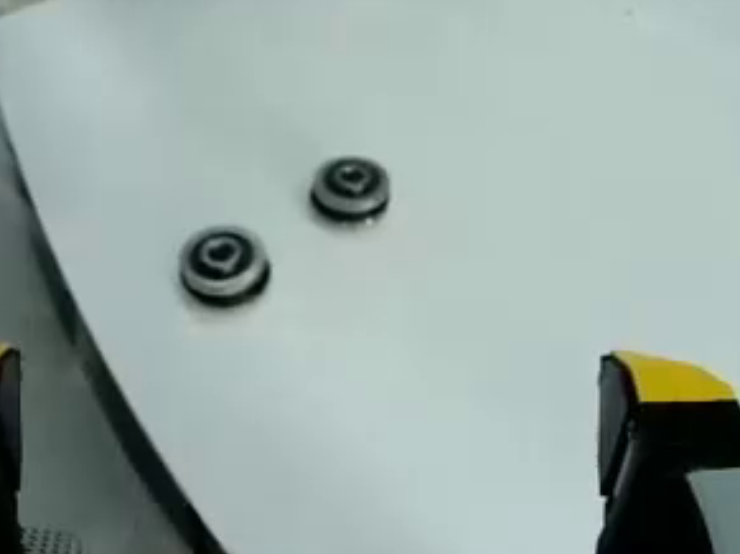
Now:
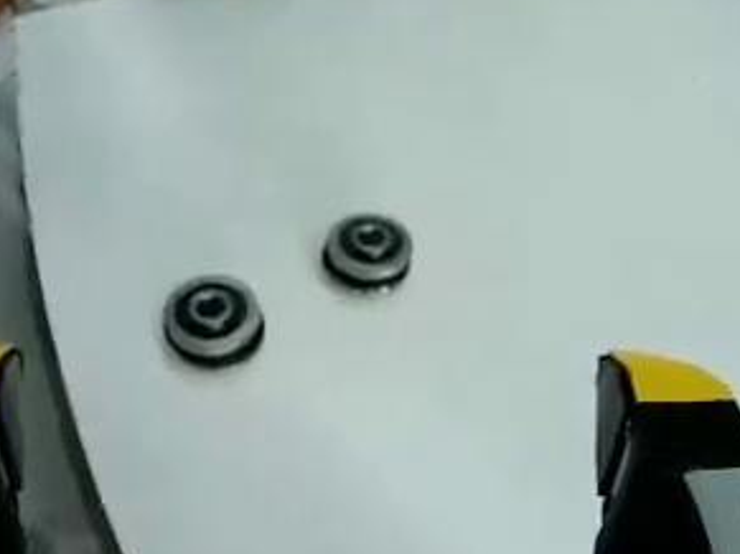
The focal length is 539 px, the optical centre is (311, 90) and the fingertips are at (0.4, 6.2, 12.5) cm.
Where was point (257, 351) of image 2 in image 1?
[266, 287]
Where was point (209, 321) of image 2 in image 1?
[220, 264]
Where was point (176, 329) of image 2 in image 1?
[191, 274]
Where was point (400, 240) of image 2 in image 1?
[378, 176]
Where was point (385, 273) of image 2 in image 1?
[367, 206]
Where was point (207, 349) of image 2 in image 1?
[220, 289]
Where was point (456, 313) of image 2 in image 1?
[436, 237]
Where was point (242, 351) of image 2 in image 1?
[252, 289]
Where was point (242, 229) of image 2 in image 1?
[232, 179]
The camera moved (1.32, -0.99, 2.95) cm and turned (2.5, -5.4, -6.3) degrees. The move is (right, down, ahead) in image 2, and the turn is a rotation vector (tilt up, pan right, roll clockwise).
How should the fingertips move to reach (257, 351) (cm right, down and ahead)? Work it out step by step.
Same point in image 1: (266, 287)
Lens distortion: too large to triangulate
Depth ~ 21.5 cm
Right of the camera ~ -2.4 cm
Down from the camera ~ 11.4 cm
Offset = (right, down, depth) - fingertips = (-2.4, 11.4, 21.5) - (0.4, 6.2, 12.5) = (-2.8, 5.2, 9.0) cm
Would closing now pinch that exact spot? no
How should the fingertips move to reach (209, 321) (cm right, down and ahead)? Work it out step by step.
Same point in image 1: (220, 264)
Lens distortion: too large to triangulate
Depth ~ 20.5 cm
Right of the camera ~ -4.2 cm
Down from the camera ~ 9.5 cm
Offset = (right, down, depth) - fingertips = (-4.2, 9.5, 20.5) - (0.4, 6.2, 12.5) = (-4.6, 3.3, 8.0) cm
Would closing now pinch that exact spot? no
